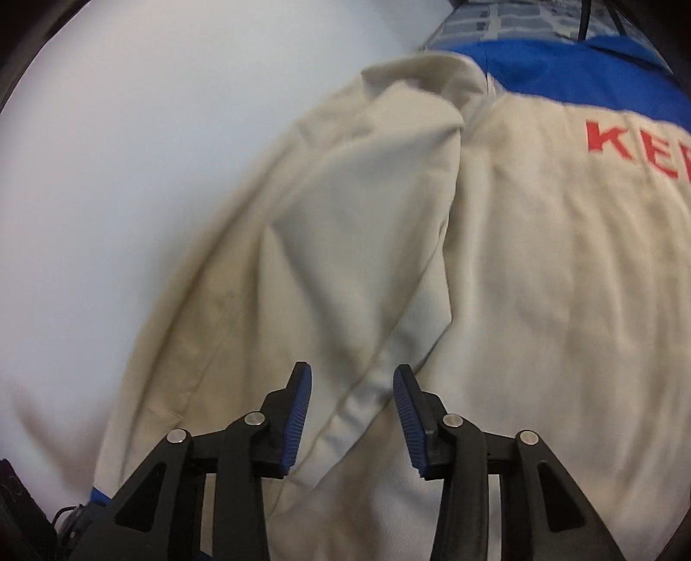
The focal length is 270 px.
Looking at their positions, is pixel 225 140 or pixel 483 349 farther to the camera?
pixel 225 140

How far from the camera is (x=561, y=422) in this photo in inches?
3.34

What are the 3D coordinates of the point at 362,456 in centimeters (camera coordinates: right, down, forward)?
(0.8, 9.3, 13.3)

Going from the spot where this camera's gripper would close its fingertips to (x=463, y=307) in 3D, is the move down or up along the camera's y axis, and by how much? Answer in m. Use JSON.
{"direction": "up", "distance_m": 0.030}

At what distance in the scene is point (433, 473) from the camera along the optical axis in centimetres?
6.2

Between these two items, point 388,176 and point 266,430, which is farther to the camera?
point 388,176

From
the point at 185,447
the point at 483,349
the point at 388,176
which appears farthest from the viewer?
the point at 388,176

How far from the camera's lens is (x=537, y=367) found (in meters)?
0.103

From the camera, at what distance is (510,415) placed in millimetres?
103

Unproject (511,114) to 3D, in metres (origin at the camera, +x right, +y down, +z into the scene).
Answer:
(0.142, -0.160, 0.159)

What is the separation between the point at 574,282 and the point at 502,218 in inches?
2.38

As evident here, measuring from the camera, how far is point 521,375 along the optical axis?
107 mm

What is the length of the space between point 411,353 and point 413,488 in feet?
0.256

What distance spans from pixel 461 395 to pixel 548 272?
82 millimetres

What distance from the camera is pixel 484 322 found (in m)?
0.129

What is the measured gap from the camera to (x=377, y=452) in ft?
0.426

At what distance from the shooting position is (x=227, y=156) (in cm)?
21.4

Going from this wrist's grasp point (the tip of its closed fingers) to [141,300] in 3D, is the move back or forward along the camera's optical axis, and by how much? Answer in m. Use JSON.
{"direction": "forward", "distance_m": 0.059}

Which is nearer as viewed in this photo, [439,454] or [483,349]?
[439,454]

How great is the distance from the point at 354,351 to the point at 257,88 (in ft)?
0.931

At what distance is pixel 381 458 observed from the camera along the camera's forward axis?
12.7 cm

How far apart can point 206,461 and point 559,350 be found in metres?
0.155

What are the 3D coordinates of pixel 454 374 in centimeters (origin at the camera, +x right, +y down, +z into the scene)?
(5.5, 4.1, 12.7)

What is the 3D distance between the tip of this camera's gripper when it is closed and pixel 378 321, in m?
0.035

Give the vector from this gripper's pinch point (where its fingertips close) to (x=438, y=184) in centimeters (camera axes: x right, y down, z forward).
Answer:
(5.6, -10.8, 2.3)

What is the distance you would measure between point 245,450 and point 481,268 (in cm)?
14.4

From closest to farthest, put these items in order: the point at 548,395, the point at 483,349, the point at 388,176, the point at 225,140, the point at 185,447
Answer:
the point at 185,447
the point at 548,395
the point at 483,349
the point at 388,176
the point at 225,140
